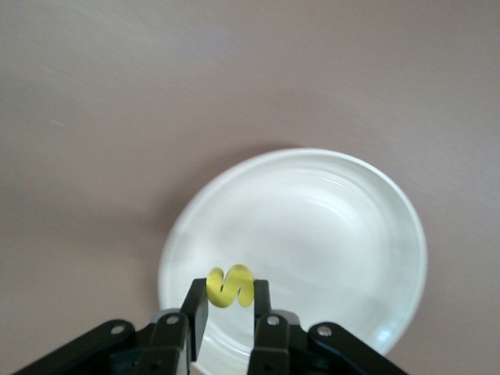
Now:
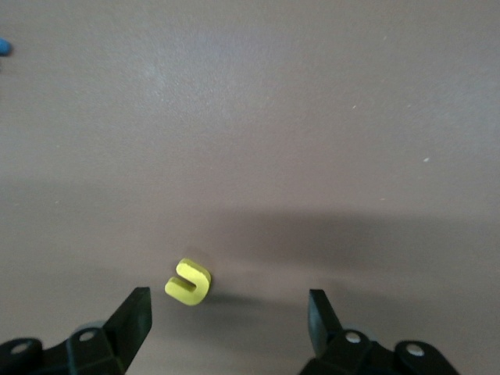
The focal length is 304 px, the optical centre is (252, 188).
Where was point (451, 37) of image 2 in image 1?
[95, 23]
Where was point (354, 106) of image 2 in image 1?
out of view
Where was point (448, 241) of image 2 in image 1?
[66, 199]
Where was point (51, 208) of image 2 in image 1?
out of view
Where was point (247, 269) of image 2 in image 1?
out of view
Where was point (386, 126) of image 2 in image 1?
[23, 82]
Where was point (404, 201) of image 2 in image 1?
[31, 154]
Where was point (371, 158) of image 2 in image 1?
[4, 107]
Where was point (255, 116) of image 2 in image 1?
out of view
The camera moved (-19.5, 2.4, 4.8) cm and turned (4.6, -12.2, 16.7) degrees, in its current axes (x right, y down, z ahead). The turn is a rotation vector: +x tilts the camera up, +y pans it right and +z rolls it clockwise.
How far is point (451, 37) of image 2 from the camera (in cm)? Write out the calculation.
Match in image 1: (95, 23)
Lens distortion: small
Without the rotation = (95, 23) rotated by (-4.6, 12.2, -16.7) degrees = (141, 103)
Shift in x = 141 - 451 = -310 px
Pixels from centre = 141 - 252 = -111 px
Depth = (focal length × move right - pixels from centre × move ahead) / shift = (304 × (-19.5) - (-111) × 4.8) / (-310) = (-5928 - (-532.8)) / (-310) = -5395.2 / (-310) = 17.4 cm
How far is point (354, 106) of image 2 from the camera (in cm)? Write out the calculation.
Match in image 1: out of view, so can't triangulate
Depth ≈ 17.7 cm
